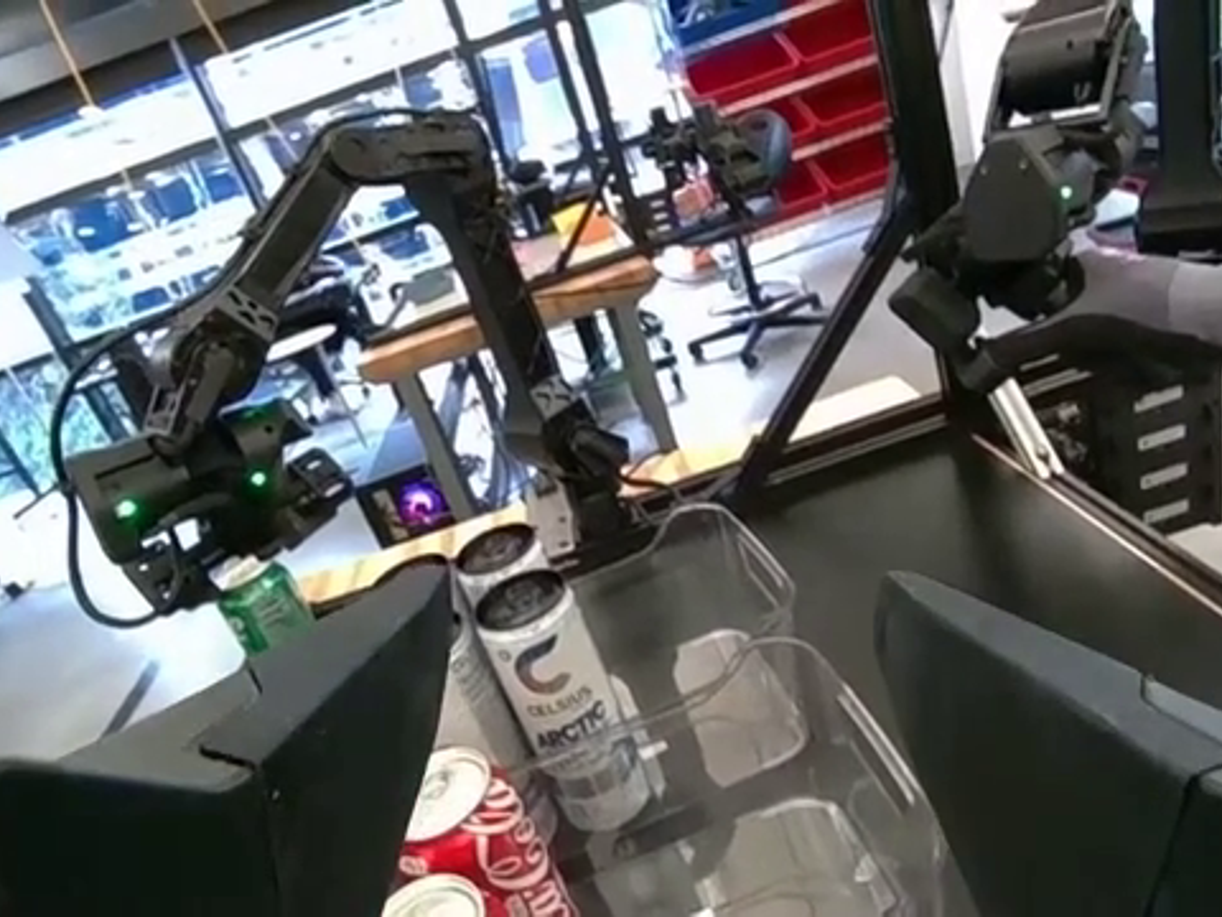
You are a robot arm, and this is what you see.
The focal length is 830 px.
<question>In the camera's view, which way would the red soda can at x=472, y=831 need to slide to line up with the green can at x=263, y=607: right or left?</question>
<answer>left</answer>
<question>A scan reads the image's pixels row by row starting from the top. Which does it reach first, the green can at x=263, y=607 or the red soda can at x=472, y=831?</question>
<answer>the green can</answer>
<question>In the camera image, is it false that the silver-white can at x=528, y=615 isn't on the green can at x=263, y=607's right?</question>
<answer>yes</answer>
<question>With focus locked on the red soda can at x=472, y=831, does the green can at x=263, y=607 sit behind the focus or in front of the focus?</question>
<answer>behind the focus</answer>
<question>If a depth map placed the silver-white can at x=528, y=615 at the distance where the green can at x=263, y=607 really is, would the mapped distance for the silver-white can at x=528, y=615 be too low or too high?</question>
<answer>too high</answer>
